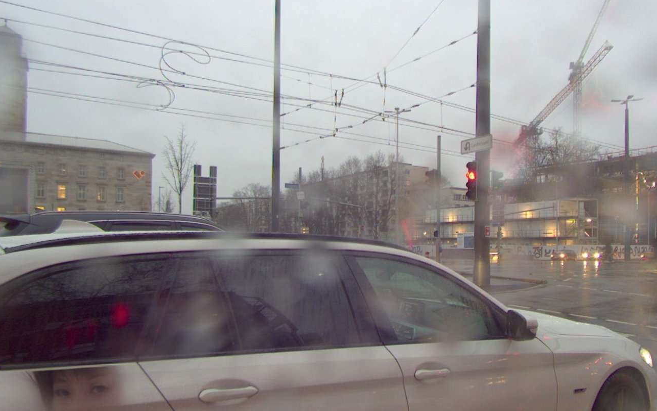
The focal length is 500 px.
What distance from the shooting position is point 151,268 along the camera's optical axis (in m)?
2.03

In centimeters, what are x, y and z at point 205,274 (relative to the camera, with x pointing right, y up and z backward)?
(-52, -28, -210)

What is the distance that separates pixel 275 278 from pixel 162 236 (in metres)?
0.55

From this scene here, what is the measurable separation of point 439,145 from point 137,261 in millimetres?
14044

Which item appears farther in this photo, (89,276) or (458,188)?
(458,188)

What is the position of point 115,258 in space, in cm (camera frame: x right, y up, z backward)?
(-76, -18, -179)

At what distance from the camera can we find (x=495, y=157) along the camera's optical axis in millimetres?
14578

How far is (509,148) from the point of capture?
1453 cm

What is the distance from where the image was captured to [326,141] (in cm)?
2364

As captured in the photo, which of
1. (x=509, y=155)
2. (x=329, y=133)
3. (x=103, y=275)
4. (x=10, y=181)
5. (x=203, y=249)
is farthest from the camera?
(x=10, y=181)

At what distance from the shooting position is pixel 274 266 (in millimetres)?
2249

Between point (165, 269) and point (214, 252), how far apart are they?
21 centimetres

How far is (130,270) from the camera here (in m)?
1.96

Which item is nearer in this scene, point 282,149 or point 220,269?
point 220,269

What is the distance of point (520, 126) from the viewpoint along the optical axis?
47.0ft

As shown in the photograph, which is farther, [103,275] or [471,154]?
[471,154]

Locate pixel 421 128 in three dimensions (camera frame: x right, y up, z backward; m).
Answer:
(2.75, 2.20, -15.10)

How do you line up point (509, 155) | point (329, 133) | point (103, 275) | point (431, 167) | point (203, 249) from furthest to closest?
1. point (329, 133)
2. point (431, 167)
3. point (509, 155)
4. point (203, 249)
5. point (103, 275)

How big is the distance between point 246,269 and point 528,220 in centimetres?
8301

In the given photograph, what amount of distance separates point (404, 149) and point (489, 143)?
248 cm

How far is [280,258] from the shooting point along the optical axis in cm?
226

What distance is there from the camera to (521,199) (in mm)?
80137

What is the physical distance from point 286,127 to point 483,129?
36.1 feet
